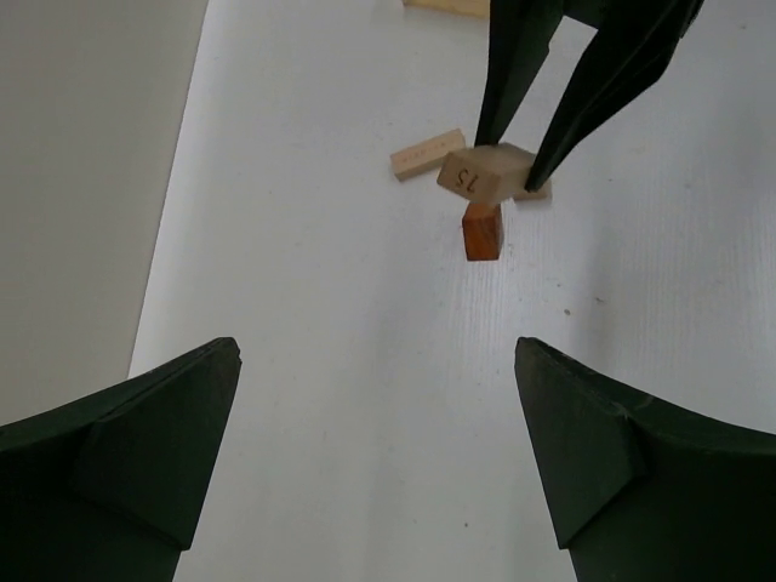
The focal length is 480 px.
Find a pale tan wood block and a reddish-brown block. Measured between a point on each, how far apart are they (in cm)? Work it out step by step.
Pale tan wood block: pixel (424, 157), depth ~ 46.7 cm
Reddish-brown block: pixel (483, 227), depth ~ 42.1 cm
Difference in the image plane ~ 9.0 cm
Depth difference = 46.7 - 42.1 = 4.6 cm
Distance = sqrt(difference in the image plane**2 + depth difference**2) = sqrt(9.0**2 + 4.6**2) = 10.1 cm
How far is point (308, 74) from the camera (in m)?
0.561
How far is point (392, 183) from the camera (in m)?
0.490
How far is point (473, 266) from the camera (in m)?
0.442
